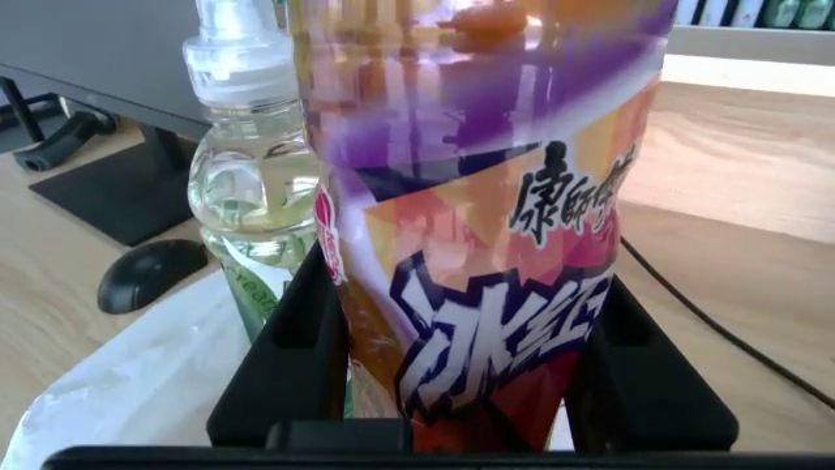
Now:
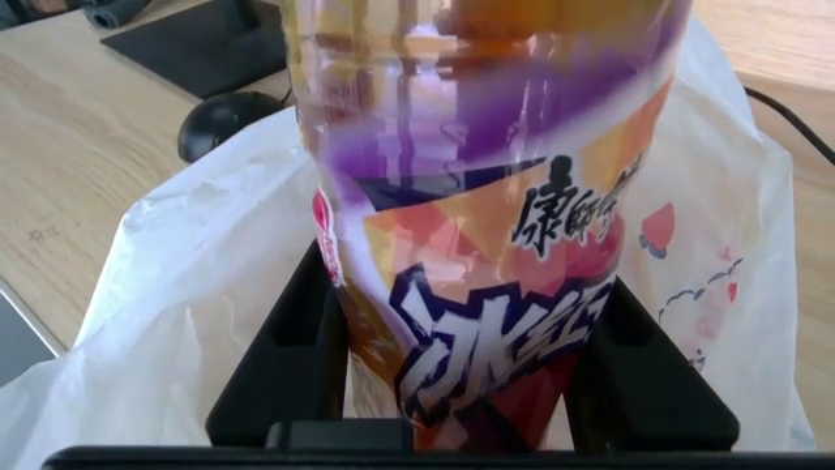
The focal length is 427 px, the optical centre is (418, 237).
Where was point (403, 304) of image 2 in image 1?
on the gripper
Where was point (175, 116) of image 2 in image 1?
[98, 265]
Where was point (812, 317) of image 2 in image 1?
hidden
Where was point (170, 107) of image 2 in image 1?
[93, 256]
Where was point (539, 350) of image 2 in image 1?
on the gripper
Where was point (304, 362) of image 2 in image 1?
on the gripper
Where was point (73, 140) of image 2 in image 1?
out of view
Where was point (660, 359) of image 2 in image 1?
on the gripper
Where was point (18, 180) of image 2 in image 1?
out of view
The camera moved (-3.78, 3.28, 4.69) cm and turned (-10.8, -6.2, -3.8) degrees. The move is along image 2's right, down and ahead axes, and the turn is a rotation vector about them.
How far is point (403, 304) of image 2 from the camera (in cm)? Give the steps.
In image 1: it moves with the camera, so can't triangulate
Depth ≈ 7.3 cm
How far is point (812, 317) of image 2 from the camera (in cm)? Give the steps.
In image 1: hidden, so can't triangulate
Depth ≈ 22.1 cm
